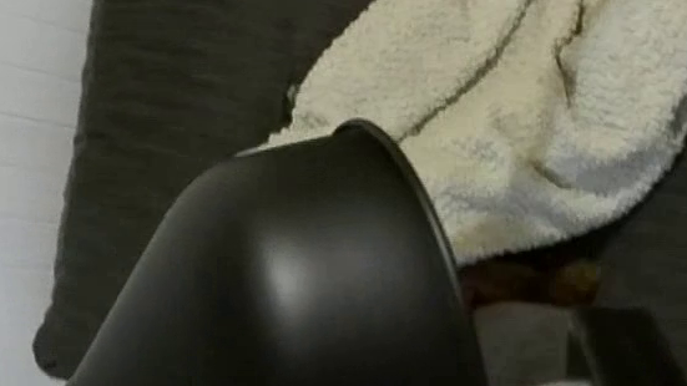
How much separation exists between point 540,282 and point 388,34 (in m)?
0.449

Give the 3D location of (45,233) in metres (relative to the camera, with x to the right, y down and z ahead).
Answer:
(-0.521, 0.075, 1.681)

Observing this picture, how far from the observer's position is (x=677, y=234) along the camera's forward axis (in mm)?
1170

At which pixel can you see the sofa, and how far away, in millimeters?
(225, 6), 1456 millimeters

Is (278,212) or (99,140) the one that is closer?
(278,212)

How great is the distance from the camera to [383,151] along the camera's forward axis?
266mm

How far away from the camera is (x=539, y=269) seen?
130.9 cm

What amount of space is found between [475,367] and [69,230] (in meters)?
1.353

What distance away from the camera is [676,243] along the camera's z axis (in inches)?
46.09

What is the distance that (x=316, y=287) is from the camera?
0.769 feet

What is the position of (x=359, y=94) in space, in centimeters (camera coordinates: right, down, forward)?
(2.7, -14.7, 139.7)

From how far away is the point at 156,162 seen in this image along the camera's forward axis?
1.463m

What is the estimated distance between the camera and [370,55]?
4.658ft

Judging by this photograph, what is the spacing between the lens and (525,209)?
4.073 feet

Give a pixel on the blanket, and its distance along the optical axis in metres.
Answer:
(549, 92), 1.282 metres

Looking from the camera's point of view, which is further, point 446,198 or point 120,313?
point 446,198

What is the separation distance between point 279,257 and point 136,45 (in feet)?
4.225

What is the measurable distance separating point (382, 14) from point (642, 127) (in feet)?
1.573
